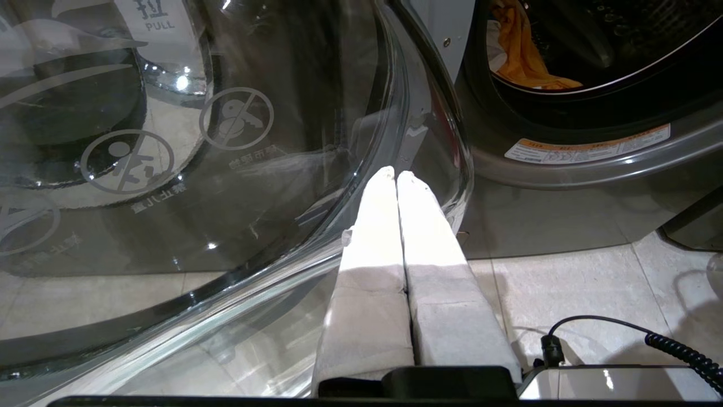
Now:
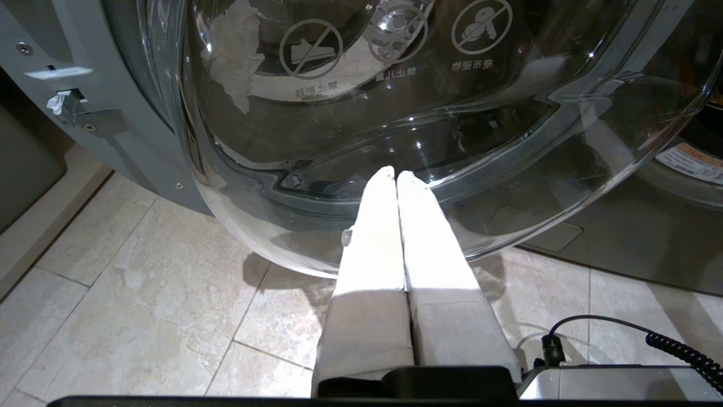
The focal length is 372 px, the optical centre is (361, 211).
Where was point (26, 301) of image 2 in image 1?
out of view
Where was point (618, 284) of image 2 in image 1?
[519, 266]
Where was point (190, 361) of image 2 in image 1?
out of view
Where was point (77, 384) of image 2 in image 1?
out of view
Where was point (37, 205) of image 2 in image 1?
out of view
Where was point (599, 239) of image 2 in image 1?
[488, 234]
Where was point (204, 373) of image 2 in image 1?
out of view
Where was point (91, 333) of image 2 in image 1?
out of view
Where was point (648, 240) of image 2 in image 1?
[529, 223]
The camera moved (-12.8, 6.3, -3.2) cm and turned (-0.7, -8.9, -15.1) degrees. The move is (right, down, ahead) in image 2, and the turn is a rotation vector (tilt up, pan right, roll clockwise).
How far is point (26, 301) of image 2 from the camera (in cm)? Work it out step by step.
In image 1: out of view, so can't triangulate
Depth by eye ≈ 70.4 cm
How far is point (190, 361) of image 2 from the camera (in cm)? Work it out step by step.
In image 1: out of view, so can't triangulate
Depth by eye ≈ 64.4 cm
